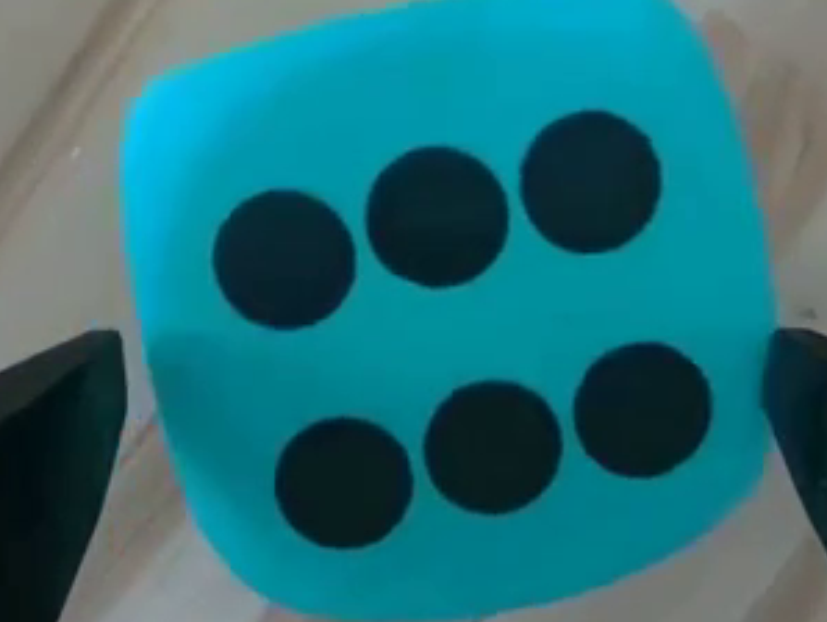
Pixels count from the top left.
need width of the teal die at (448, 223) roughly 75 mm
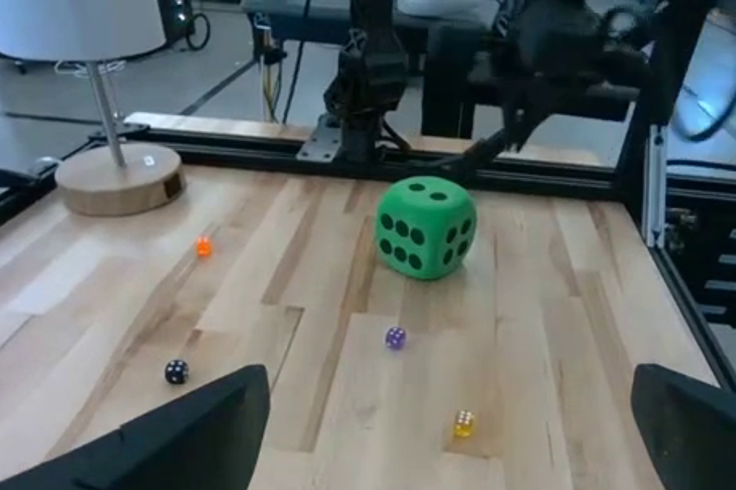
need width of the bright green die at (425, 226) roughly 99 mm
